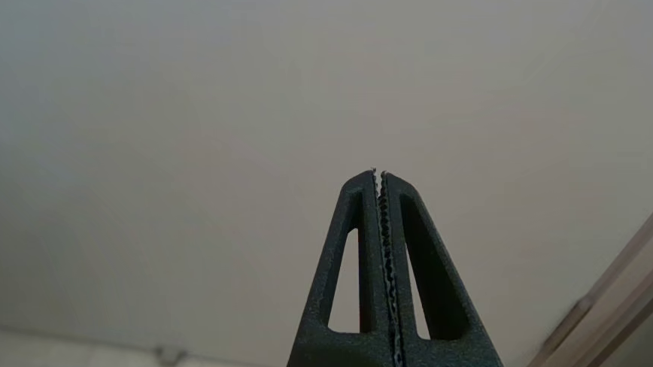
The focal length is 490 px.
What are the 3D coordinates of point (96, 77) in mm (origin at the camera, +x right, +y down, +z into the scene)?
(-241, -110, 515)

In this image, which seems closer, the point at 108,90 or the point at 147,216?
the point at 108,90

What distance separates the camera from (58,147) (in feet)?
1.881

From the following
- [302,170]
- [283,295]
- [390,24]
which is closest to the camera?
[390,24]

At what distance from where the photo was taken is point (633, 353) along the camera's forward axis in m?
0.678

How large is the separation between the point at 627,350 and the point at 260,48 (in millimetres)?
648

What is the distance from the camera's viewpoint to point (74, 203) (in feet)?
2.056

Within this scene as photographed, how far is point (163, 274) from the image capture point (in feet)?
2.271

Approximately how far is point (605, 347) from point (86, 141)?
0.752 m

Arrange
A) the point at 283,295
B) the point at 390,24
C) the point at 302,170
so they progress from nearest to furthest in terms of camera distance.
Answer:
the point at 390,24 < the point at 302,170 < the point at 283,295

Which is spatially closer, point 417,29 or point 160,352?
point 417,29

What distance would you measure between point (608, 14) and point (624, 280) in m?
0.349

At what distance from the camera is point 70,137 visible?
56.4cm

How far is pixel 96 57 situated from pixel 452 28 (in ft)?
1.156

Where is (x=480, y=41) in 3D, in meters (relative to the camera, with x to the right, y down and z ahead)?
(0.141, -0.130, 0.453)

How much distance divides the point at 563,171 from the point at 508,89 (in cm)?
12.2

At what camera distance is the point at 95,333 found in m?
0.804

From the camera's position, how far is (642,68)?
1.481 feet

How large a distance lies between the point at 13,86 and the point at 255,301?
407 mm

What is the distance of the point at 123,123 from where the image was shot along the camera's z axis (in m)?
0.545

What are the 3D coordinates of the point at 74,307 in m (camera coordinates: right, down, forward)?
(-0.404, 0.198, 0.763)

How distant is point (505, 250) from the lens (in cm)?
60.6
